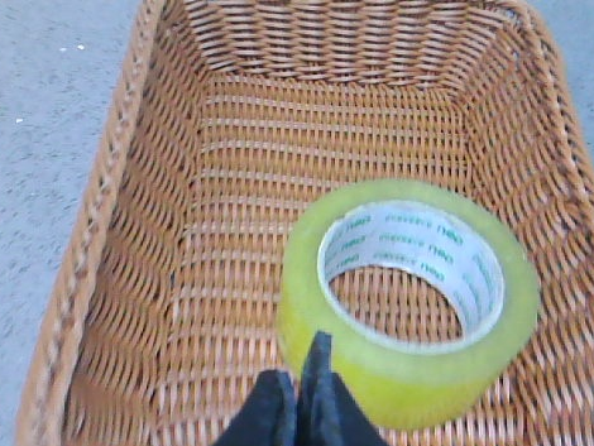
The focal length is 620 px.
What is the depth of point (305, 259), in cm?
26.2
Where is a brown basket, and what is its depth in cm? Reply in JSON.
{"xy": [255, 106], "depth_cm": 40.2}
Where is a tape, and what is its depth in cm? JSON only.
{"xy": [418, 228], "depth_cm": 29.8}
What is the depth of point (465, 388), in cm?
24.0
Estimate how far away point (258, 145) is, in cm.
38.0
